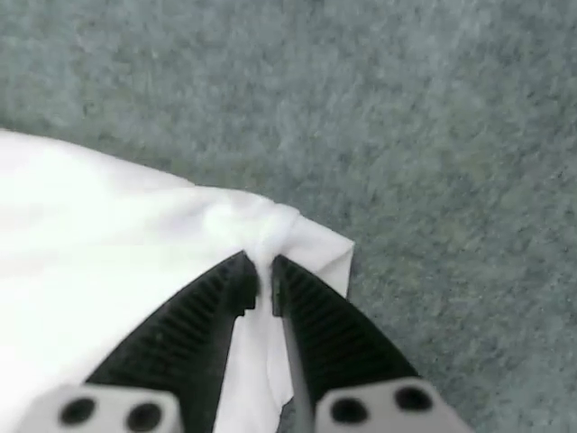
From where this photo was taken, how far away is the spot at pixel (14, 157)? A rough figure will do. -> around 125 millimeters
Need depth of the white shirt at (270, 226) from the camera. A rough figure will do. -> around 136 millimeters
how far the spot at pixel (483, 182) from the white shirt at (270, 226)
A rough figure will do. -> around 78 millimeters
i need the depth for the spot at pixel (256, 282)
A rough figure will do. -> around 130 millimeters
